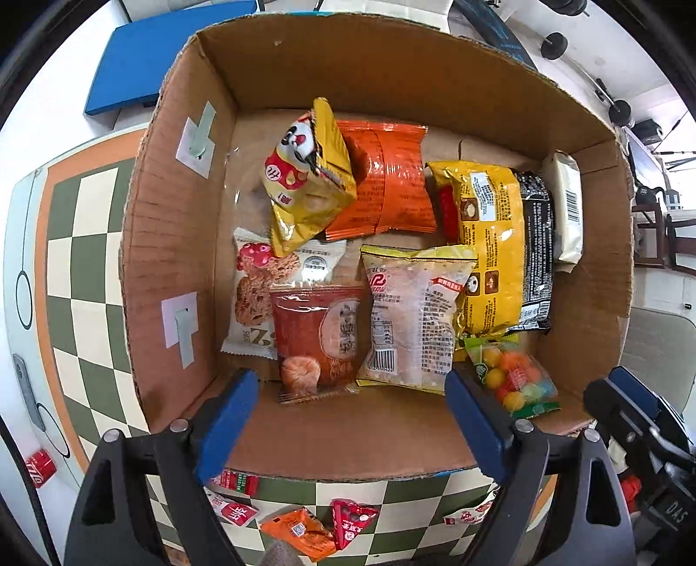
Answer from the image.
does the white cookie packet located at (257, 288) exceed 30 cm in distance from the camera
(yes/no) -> No.
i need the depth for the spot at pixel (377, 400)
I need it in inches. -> 7.6 in.
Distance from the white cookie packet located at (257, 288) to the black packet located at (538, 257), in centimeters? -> 21.9 cm.
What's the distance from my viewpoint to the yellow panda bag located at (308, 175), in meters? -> 0.143 m.
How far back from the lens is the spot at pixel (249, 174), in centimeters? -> 19.0 cm.
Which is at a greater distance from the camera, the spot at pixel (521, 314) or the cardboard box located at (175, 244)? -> The spot at pixel (521, 314).
